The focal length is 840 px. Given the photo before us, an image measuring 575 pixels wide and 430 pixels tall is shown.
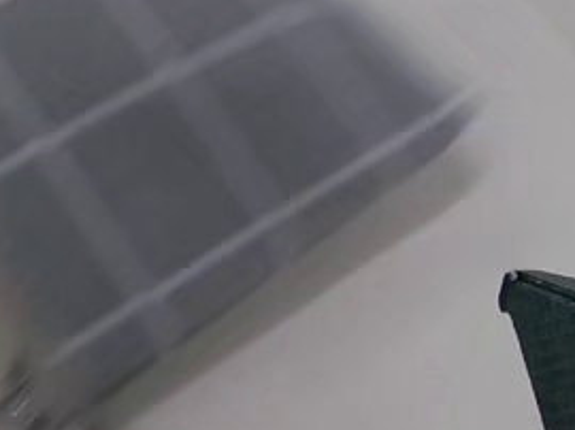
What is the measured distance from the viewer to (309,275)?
0.200 metres

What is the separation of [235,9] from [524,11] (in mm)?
94

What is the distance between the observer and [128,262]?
0.610ft

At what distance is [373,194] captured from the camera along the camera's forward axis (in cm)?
21.7

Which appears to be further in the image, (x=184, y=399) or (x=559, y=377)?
(x=184, y=399)

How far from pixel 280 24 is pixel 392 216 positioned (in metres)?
0.061

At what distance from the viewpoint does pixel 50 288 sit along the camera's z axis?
177 mm

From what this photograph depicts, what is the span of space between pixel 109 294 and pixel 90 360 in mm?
16

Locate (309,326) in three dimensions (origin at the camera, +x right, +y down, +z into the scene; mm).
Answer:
(5, 25, 193)

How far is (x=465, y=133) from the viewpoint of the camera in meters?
0.237

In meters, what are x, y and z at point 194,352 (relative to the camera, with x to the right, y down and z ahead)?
(-0.020, 0.030, 0.182)

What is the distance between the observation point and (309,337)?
0.629ft

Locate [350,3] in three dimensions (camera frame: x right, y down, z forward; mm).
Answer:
(17, -60, 246)

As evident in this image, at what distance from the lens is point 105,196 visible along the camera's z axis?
0.191m

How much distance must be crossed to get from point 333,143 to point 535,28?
0.286 feet

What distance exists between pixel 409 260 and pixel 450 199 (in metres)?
0.023

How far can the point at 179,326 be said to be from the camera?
183 mm

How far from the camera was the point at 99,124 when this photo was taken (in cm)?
19.9

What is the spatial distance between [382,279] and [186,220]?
0.160 ft
